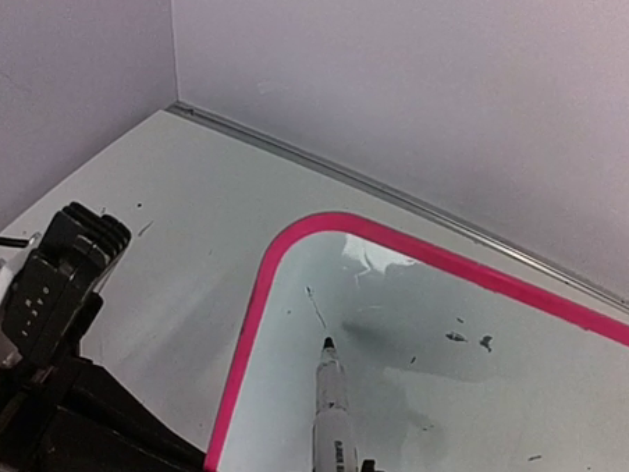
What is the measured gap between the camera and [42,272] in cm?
13.4

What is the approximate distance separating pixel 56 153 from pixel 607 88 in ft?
2.094

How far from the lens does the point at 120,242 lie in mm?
152

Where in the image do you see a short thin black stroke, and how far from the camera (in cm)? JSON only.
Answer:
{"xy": [320, 318], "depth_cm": 16.3}

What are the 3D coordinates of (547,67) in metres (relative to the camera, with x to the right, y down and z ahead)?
(0.225, -0.166, 0.410)

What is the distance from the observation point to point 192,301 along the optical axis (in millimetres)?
449

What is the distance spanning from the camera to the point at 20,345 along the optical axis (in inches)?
5.58

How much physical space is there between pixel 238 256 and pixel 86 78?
31.6 cm

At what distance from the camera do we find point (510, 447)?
0.484 feet

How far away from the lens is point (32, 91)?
482 millimetres

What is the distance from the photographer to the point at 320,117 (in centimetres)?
61.0

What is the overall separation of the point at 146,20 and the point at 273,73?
198 mm

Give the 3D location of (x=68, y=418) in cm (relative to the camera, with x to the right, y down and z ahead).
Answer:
(-9.7, 7.0, 16.2)

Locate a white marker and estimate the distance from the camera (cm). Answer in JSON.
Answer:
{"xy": [333, 440], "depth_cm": 10.2}

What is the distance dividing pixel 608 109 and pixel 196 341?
45.2cm

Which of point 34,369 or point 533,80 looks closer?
point 34,369

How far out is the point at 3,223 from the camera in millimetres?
519

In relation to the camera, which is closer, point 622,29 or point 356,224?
point 356,224

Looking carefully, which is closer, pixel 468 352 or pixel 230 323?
pixel 468 352
